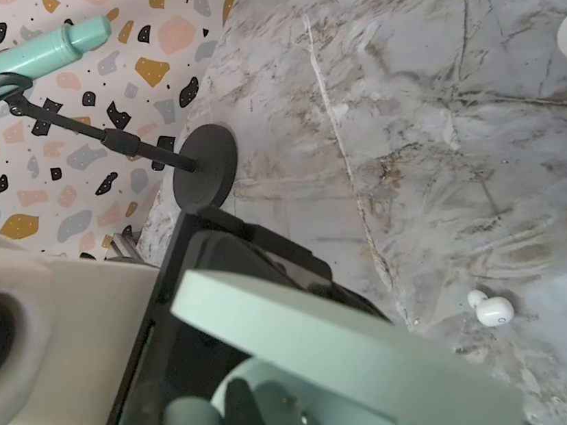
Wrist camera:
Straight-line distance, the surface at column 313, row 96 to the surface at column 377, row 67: 7.3 cm.
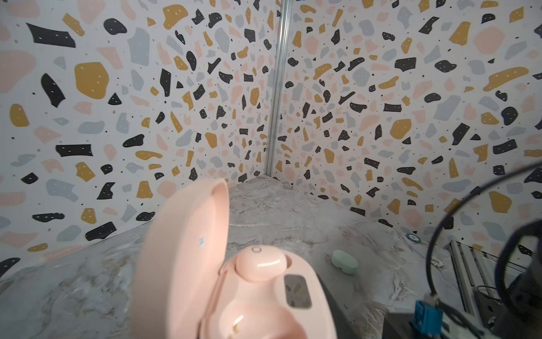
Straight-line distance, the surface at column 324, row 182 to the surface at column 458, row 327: 71.9 cm.
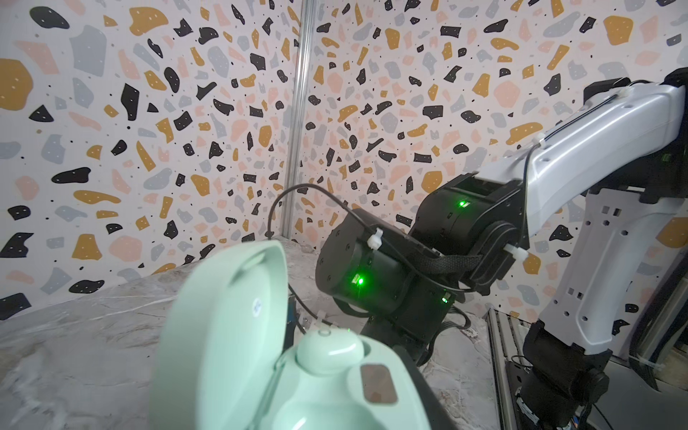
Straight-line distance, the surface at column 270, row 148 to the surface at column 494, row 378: 80.6 cm.
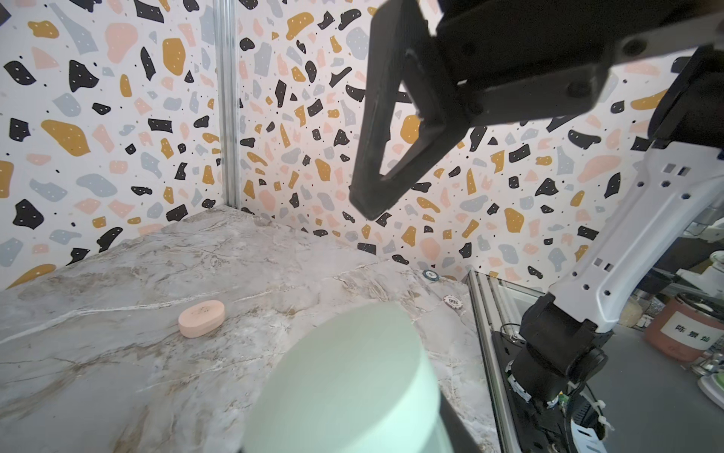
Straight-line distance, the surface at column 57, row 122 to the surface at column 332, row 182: 50.5 cm.
